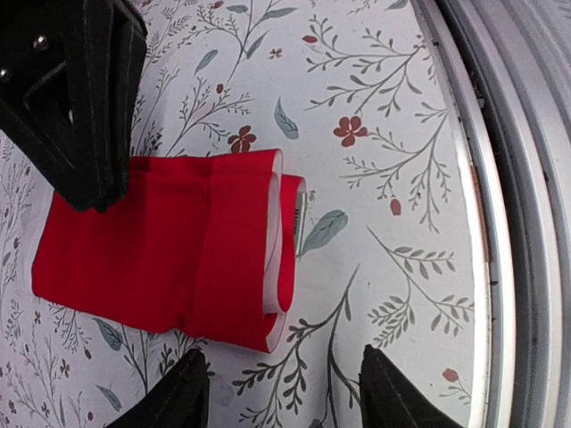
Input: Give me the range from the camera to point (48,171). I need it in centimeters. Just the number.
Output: 9.1
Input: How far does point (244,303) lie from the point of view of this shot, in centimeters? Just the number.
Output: 11.9
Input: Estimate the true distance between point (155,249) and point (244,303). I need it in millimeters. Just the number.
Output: 66
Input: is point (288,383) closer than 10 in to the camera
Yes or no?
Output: Yes
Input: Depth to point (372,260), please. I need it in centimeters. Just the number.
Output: 13.9
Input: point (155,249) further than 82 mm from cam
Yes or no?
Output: Yes
